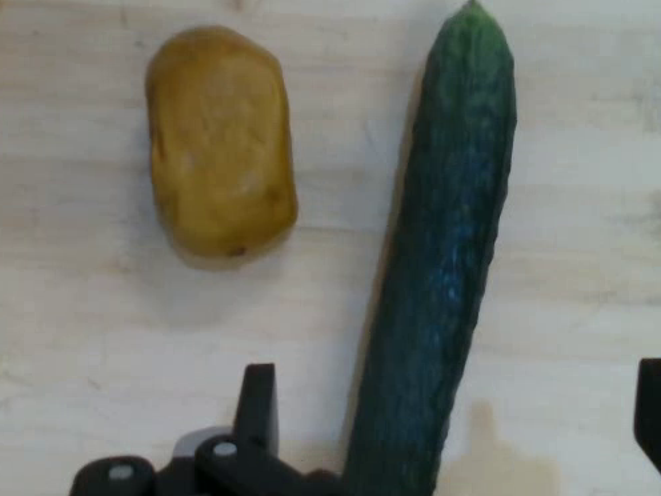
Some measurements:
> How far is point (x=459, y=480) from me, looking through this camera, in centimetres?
Somewhere near 32.4 cm.
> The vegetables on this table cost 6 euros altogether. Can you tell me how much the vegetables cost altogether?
6 euros
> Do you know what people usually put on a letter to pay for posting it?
A postage stamp
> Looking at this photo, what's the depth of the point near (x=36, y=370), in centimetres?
Roughly 33.2 cm from the viewpoint.
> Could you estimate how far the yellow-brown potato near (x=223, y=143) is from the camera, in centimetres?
The camera is 29.5 cm from the yellow-brown potato near (x=223, y=143).
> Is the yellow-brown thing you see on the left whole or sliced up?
Whole
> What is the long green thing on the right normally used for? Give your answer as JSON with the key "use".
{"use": "eating, often sliced in salads or sandwiches"}
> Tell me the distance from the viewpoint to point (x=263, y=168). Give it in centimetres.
Depth: 29.7 cm.
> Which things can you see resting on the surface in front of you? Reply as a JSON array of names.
["potato", "cucumber"]
